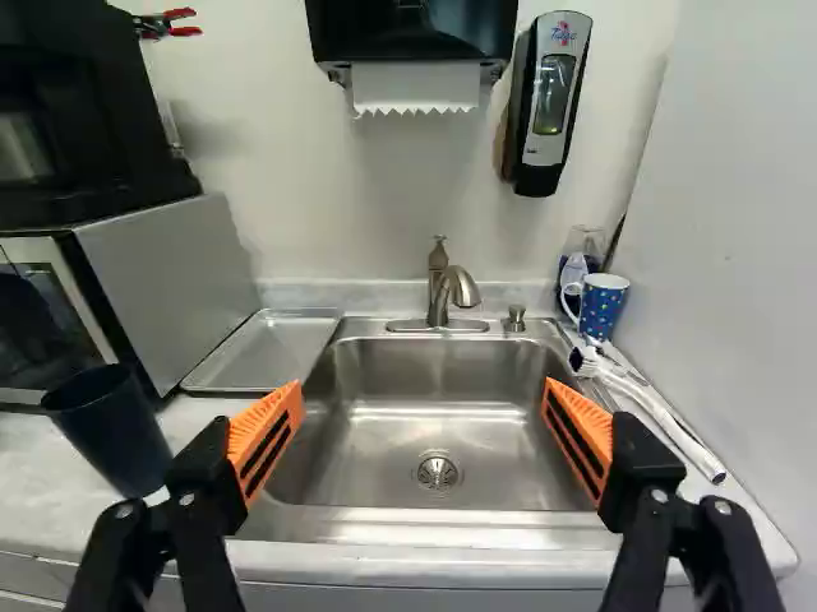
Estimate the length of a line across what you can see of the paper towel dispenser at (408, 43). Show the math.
Actual size ≈ 28.8 cm
Opposite edges: (312, 43), (512, 43)
Size in pixels = 512 − 312 = 200 px
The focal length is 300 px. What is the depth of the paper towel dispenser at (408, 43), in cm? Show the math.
Depth = focal length × actual size ÷ size in pixels = 300 × 28.8 ÷ 200 = 43.2 cm
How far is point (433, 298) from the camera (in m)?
0.717
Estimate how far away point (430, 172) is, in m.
0.704
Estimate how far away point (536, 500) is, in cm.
59.7
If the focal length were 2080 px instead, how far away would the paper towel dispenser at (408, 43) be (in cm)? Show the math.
Depth = focal length × actual size ÷ size in pixels = 2080 × 28.8 ÷ 200 = 299.5 cm
